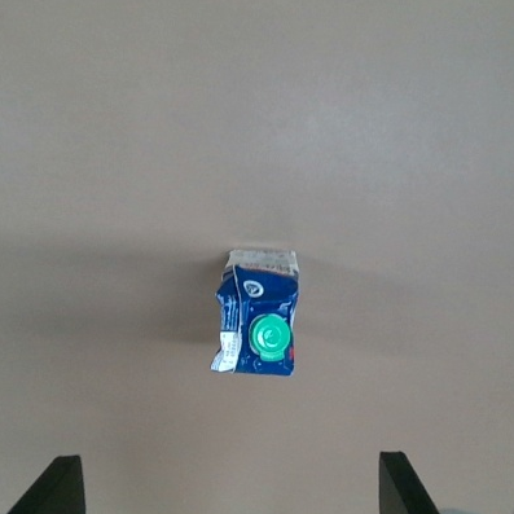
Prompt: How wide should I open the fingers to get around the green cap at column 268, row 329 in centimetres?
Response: Roughly 3.1cm.

